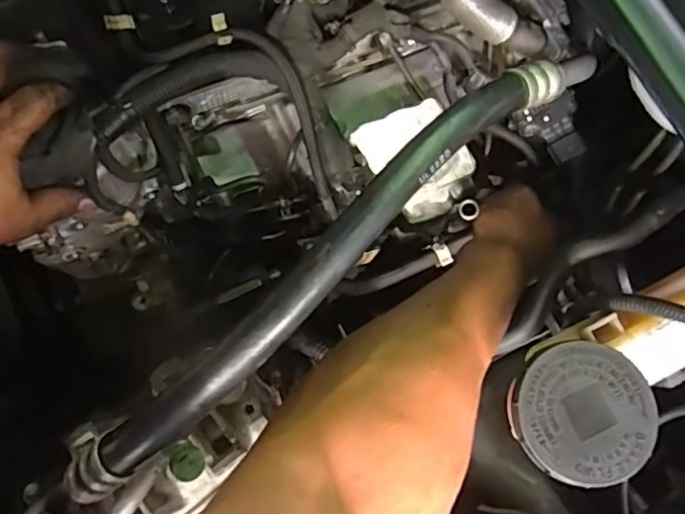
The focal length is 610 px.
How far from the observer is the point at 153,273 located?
623 millimetres

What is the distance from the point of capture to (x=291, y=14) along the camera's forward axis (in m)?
0.47

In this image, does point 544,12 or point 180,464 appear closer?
point 180,464

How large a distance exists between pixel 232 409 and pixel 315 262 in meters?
0.16

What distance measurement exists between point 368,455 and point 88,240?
0.38m

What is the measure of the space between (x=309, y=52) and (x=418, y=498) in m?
0.33

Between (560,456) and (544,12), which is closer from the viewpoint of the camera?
(560,456)

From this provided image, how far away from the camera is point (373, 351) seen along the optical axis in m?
0.36

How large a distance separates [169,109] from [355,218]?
1.001 feet

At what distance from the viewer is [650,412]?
0.951 ft

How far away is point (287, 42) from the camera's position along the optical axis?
46.7cm

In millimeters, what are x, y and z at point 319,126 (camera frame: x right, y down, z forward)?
(-18, -102, 467)

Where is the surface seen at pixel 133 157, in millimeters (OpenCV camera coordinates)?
(-173, -83, 506)

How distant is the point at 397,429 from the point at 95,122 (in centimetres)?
29.5

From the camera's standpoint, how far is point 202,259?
63.0 cm

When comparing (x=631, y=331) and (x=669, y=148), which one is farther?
(x=669, y=148)

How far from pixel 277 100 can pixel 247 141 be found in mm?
53

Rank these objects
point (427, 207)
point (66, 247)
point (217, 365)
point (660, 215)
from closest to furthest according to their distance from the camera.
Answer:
point (217, 365) → point (660, 215) → point (427, 207) → point (66, 247)

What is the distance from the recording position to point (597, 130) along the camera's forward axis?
26.06 inches

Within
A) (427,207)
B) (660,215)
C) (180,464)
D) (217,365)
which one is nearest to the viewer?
(217,365)

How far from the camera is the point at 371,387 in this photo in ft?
1.10

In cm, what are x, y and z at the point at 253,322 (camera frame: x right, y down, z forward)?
(-4.1, 3.0, 28.4)

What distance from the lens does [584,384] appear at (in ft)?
0.97
